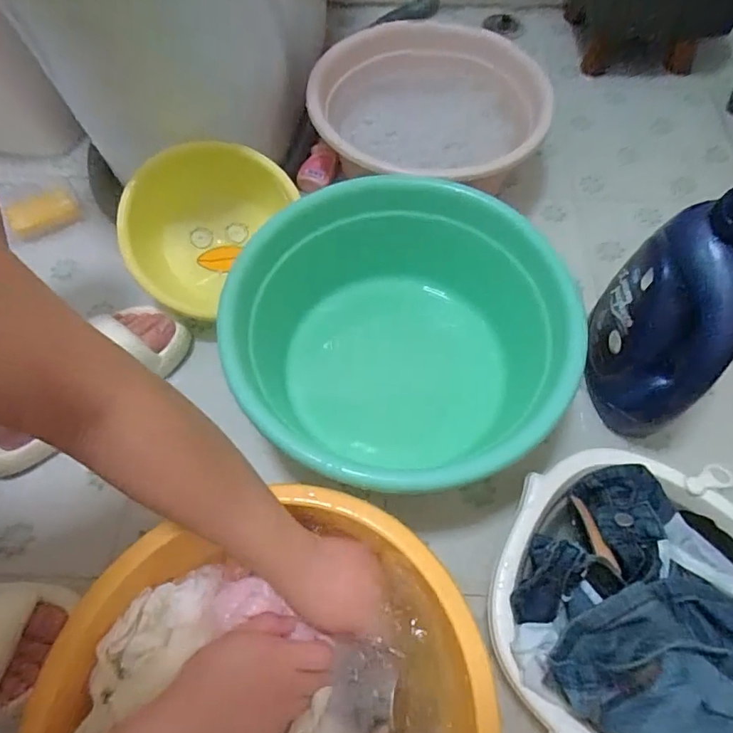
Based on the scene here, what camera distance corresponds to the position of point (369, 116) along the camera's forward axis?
0.731 m

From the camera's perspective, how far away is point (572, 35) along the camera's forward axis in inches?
39.42

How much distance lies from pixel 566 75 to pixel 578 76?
26 mm

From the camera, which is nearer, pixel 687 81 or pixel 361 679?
pixel 361 679

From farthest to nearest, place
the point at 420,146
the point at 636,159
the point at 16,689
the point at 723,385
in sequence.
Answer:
the point at 636,159 > the point at 420,146 > the point at 723,385 > the point at 16,689

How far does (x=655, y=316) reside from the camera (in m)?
0.506

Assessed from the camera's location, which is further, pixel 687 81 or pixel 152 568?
pixel 687 81

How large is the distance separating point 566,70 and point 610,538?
0.941 meters

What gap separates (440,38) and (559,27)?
416mm

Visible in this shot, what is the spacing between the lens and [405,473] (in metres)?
0.455

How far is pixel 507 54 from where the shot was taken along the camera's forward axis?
77.4cm

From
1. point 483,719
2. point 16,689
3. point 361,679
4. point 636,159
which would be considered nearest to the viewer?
point 483,719

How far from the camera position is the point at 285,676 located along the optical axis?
40.5 cm

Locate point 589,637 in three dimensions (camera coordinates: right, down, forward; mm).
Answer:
(180, 217, 395)

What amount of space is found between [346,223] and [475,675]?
50.8cm

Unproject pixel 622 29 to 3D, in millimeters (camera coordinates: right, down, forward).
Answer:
(491, -647, 902)

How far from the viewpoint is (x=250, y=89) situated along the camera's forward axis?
0.820 m

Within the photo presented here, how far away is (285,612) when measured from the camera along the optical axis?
1.429 feet

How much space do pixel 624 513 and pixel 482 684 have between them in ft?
0.674

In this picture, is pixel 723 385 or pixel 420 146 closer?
pixel 723 385

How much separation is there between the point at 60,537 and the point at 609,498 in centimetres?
60.9

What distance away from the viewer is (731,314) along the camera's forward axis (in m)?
0.444

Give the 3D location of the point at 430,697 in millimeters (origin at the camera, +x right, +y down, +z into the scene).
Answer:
(54, 277, 419)
